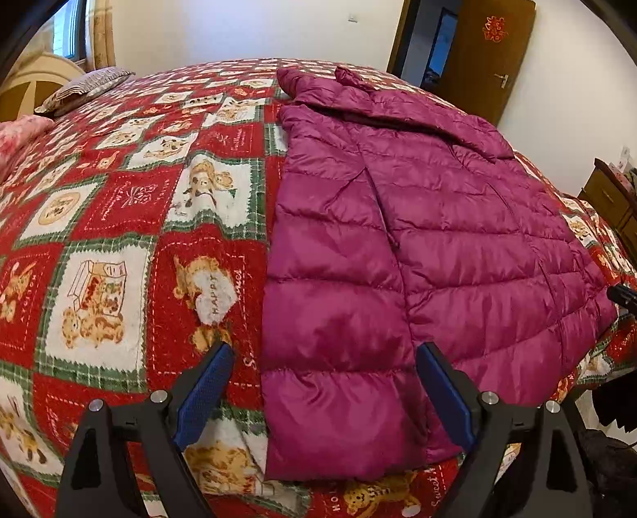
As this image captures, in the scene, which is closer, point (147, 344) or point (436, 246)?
point (147, 344)

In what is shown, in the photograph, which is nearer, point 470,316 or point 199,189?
point 470,316

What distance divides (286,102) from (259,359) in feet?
1.198

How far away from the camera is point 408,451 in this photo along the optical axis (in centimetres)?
8.0

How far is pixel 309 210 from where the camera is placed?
0.149 metres

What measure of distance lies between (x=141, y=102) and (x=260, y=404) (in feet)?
2.033

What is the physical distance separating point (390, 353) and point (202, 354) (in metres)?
0.088

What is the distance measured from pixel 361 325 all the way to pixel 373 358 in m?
0.016

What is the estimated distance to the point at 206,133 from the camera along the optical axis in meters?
0.227

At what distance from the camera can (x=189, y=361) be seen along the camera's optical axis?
0.101 meters

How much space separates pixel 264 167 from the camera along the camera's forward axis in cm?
18.6

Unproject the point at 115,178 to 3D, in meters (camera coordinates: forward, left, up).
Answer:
(0.167, 0.185, 0.077)

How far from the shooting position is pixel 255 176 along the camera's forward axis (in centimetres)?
17.5

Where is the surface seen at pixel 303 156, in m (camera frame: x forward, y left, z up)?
(0.181, 0.011, 0.078)

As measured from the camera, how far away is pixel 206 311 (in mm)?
106

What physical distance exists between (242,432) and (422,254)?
132mm

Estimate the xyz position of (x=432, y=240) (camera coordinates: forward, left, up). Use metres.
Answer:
(0.148, -0.072, 0.012)

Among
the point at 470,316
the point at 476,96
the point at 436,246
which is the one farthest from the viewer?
the point at 476,96

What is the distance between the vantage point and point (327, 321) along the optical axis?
0.109m

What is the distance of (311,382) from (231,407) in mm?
35

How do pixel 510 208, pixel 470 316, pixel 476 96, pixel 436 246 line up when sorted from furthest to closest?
pixel 476 96 > pixel 510 208 > pixel 436 246 > pixel 470 316

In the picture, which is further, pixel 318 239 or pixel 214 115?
pixel 214 115

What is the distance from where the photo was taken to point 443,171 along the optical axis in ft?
0.675
